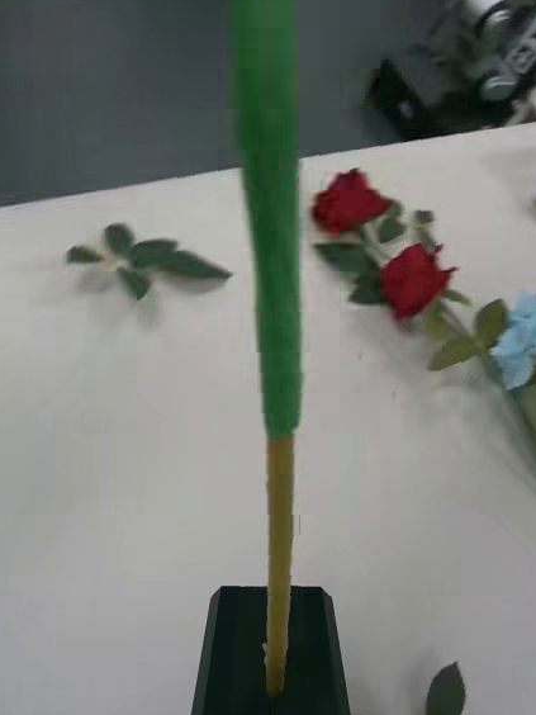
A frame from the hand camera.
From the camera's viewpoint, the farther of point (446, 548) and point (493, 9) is point (493, 9).
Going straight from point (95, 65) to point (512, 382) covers 1.7m.
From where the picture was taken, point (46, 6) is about 1.7m away.
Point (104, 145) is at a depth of 1.5m.
